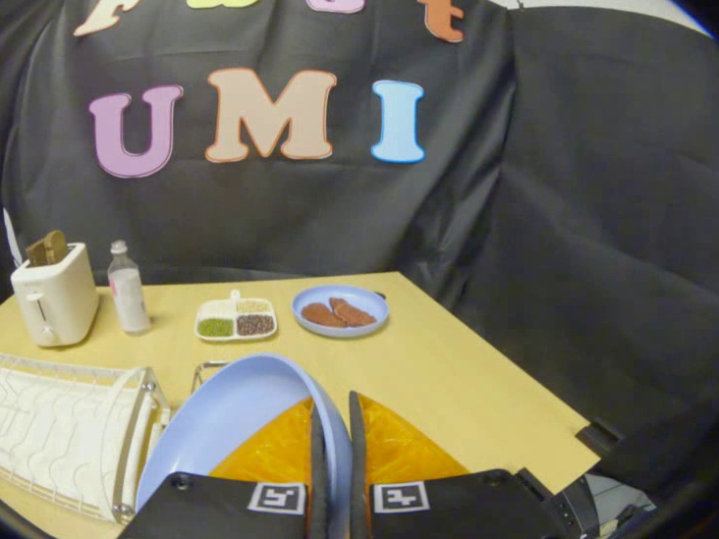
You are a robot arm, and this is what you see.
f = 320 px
Report the depth value at the spot at (389, 257). Reply in plain English.
The spot at (389, 257) has a depth from the camera of 96.3cm.
At what distance from the camera does the bench seen at (453, 376) appear? Reply in plain English.
Along the camera's viewing axis, the bench seen at (453, 376) is 48.4cm out.
Which is further off, the black cloth wall seen at (590, 199) or the white divided tray seen at (237, 319)? Reply in plain English.
Comparing the white divided tray seen at (237, 319) and the black cloth wall seen at (590, 199), the more distant object is the black cloth wall.
Tell me the distance between the white divided tray seen at (237, 319) and the bench seen at (453, 376). Reply in plain English.
The 3D distance between the white divided tray seen at (237, 319) and the bench seen at (453, 376) comes to 41.5cm.
